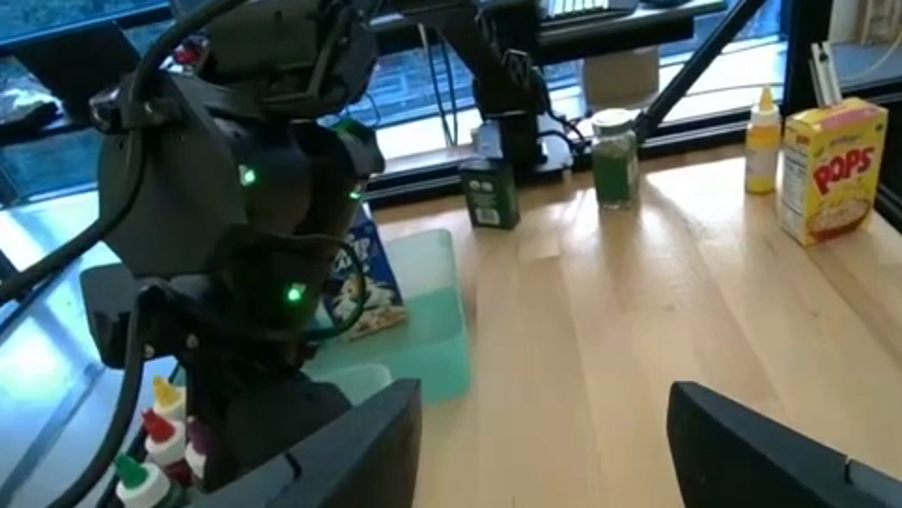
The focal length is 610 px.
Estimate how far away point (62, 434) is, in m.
1.875
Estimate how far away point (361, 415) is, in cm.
8.9
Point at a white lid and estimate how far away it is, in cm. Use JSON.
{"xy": [142, 497], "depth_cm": 37.7}
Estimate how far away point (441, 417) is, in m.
0.510
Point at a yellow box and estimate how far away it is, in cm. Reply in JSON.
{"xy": [831, 135], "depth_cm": 53.4}
